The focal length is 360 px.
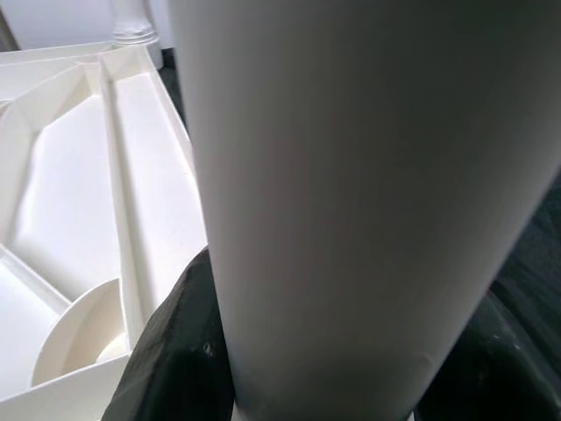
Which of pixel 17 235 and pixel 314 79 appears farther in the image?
pixel 17 235

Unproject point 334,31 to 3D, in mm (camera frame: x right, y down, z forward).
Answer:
(6, -20, 41)

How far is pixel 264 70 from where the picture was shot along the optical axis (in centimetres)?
4.4

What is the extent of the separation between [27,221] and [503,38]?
237mm

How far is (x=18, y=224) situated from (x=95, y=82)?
23.8cm

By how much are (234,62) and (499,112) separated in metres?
0.03

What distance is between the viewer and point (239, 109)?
0.156 ft

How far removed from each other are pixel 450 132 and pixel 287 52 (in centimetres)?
2.2

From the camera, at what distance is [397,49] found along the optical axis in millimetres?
40

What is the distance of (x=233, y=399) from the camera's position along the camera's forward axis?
65 millimetres

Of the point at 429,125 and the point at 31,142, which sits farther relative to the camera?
the point at 31,142

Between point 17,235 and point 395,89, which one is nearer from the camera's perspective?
point 395,89

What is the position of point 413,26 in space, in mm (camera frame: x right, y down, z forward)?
(15, -20, 39)

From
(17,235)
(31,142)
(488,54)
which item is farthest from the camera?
(31,142)

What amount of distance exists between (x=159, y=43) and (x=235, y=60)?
0.44 metres

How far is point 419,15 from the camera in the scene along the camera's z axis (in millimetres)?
39

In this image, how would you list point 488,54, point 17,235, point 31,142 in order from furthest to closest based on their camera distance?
point 31,142 → point 17,235 → point 488,54

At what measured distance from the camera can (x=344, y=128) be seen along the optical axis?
4.5 cm

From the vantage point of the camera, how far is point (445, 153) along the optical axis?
45 mm

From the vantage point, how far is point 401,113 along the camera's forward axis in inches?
1.70

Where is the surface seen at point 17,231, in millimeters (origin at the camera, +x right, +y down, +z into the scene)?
(-143, 14, 194)

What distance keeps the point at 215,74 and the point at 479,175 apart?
0.124ft

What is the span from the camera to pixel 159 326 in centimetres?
6.0
